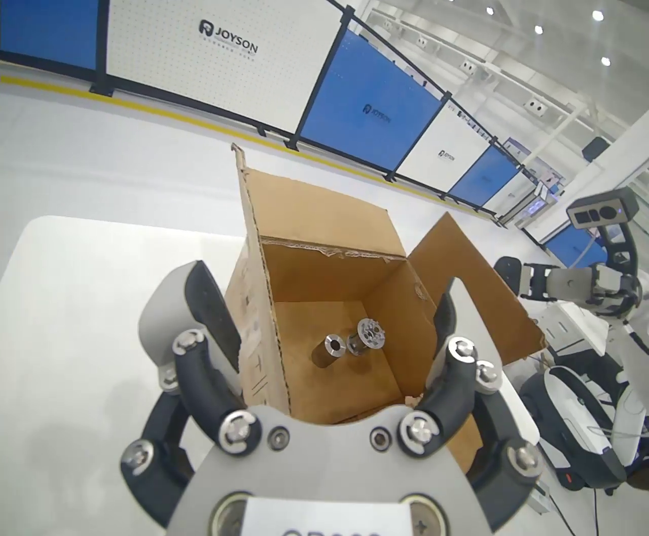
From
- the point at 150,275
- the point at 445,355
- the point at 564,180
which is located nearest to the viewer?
the point at 445,355

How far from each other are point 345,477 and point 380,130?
3063 mm

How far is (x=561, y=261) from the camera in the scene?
508.3cm

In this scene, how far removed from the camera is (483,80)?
15.912 ft

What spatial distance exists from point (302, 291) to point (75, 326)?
1.031ft

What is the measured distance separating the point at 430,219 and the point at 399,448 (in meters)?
3.399

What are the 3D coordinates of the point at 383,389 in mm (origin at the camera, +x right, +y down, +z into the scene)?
(98, 221, 441)

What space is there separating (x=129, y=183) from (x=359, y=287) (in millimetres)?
1380

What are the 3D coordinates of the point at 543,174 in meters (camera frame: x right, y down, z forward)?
(4.568, -2.020, 4.922)

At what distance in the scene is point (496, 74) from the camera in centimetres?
462.5

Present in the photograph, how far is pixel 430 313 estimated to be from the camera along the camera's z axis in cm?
41.7

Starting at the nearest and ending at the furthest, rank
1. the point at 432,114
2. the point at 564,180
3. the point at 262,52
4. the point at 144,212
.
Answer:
the point at 144,212 < the point at 262,52 < the point at 432,114 < the point at 564,180

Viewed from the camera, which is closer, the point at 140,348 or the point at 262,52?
the point at 140,348

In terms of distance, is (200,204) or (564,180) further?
(564,180)

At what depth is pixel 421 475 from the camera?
0.053 meters

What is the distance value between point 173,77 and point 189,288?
2.312 meters

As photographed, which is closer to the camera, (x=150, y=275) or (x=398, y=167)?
(x=150, y=275)

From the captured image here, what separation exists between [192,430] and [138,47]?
2252 millimetres

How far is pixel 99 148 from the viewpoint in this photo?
122.6 cm

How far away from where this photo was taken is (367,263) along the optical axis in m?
0.428

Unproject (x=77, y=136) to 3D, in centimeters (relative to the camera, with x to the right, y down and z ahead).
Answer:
(-136.2, -71.0, 119.7)

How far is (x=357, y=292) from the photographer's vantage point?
0.508m

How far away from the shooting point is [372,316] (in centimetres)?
52.6
